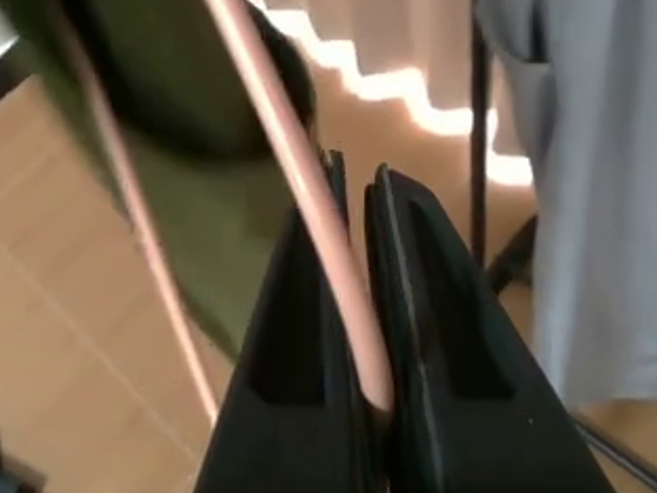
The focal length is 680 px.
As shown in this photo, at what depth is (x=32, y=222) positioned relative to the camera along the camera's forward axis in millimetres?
1418

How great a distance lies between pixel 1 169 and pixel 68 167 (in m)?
0.176

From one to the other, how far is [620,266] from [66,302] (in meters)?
1.058

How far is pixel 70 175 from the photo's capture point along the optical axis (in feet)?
4.768

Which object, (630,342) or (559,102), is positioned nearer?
(559,102)

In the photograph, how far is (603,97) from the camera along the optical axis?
38.3 cm

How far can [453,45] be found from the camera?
3.342ft

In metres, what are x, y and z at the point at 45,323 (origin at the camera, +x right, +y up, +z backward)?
(-0.541, -0.147, -1.296)

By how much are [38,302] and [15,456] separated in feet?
0.958

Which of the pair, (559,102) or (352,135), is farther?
(352,135)

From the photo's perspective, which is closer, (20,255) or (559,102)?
(559,102)

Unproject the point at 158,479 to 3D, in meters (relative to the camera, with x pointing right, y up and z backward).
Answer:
(-0.274, -0.377, -1.112)

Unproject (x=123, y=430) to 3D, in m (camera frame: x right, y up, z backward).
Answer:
(-0.348, -0.314, -1.163)

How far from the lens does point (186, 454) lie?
3.684ft

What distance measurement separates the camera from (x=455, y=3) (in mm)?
939

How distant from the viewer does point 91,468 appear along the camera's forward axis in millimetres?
1146

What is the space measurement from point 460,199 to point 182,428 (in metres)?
0.618

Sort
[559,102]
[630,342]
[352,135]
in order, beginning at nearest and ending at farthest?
[559,102] → [630,342] → [352,135]

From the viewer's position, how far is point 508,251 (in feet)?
3.701

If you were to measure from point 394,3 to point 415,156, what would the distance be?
1.032 ft

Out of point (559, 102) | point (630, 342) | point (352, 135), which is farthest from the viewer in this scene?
point (352, 135)

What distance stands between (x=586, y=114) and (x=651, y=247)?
201mm

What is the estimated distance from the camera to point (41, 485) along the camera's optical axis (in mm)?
1150
